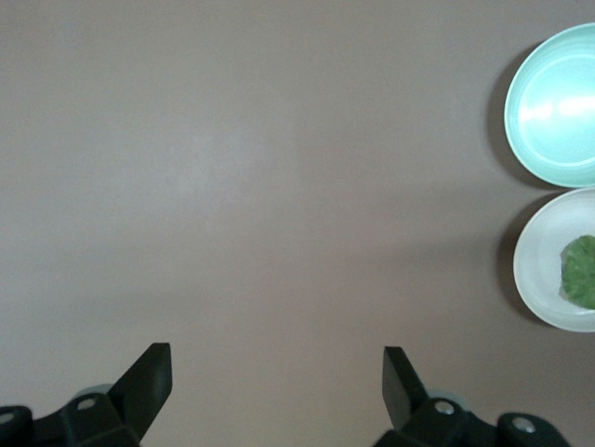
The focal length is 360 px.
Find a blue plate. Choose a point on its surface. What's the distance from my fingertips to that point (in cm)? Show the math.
Where the fingertips would meet: at (277, 363), depth ≈ 16.4 cm
Blue plate: at (550, 98), depth ≈ 46.7 cm
Ahead = object depth − fingertip depth = 46.7 − 16.4 = 30.3 cm
Right of the fingertips ≈ 33.8 cm
Down from the fingertips ≈ -23.1 cm
Straight-line distance = √(ahead² + right² + down²) = √(30.3² + 33.8² + (-23.1)²) = 50.9 cm
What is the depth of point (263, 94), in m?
0.505
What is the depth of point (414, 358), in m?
0.542
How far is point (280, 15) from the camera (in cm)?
48.7
